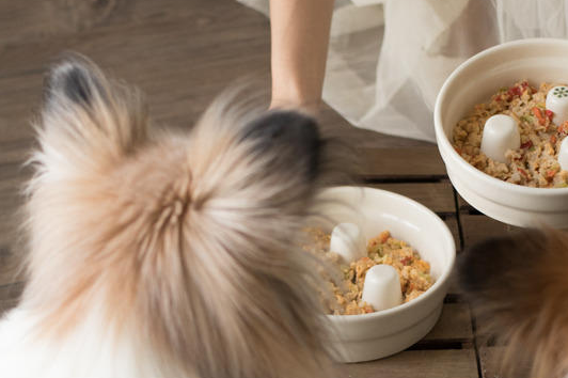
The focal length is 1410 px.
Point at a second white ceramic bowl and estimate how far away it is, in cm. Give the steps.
Pixel: (415, 235)
Endpoints: (388, 355), (392, 192)
Span in the image = √((392 − 388)² + (355 − 192)²) = 163 px
Physical span ≈ 12.5 cm
Depth = focal length × physical span / span in the image = 1410 × 12.5 / 163 = 108.1 cm
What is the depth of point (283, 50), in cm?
120.3
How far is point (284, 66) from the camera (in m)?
1.202
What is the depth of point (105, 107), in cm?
87.6
